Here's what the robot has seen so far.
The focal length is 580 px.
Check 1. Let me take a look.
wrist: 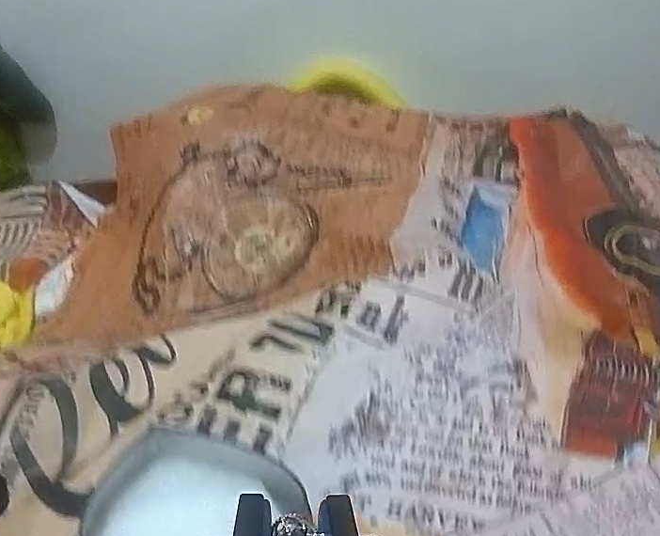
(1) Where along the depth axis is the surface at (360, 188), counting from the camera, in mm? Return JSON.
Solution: {"value_mm": 629}
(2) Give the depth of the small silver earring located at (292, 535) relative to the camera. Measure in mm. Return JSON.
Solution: {"value_mm": 222}
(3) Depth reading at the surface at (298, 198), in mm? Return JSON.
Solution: {"value_mm": 641}
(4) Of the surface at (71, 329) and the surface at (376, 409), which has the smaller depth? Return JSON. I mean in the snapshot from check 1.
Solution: {"value": "surface at (376, 409)"}
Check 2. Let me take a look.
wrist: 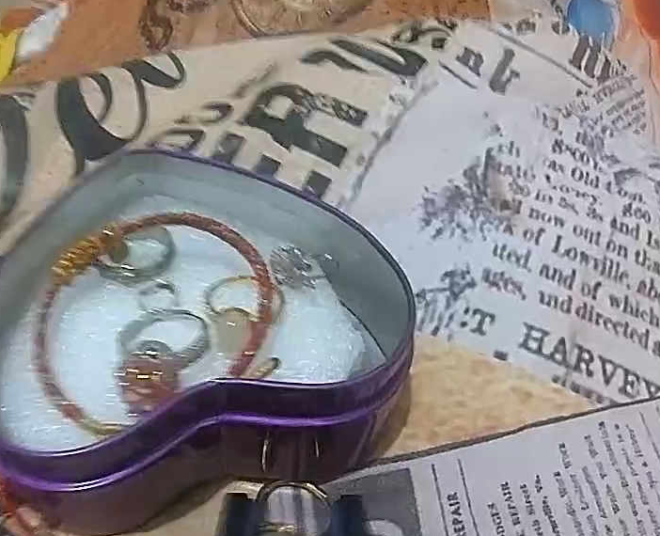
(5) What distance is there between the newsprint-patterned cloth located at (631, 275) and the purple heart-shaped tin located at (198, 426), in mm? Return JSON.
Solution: {"value_mm": 148}
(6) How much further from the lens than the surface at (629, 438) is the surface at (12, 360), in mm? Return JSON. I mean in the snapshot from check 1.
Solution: {"value_mm": 181}
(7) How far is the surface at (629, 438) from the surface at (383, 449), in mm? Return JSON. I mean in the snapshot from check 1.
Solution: {"value_mm": 142}
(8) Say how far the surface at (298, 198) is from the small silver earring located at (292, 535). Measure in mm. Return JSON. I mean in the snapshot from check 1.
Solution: {"value_mm": 459}
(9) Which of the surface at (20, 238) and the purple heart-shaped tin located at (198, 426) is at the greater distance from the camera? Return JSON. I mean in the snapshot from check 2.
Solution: {"value": "surface at (20, 238)"}
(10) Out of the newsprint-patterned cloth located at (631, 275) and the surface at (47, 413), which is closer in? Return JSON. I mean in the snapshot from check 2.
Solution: {"value": "surface at (47, 413)"}
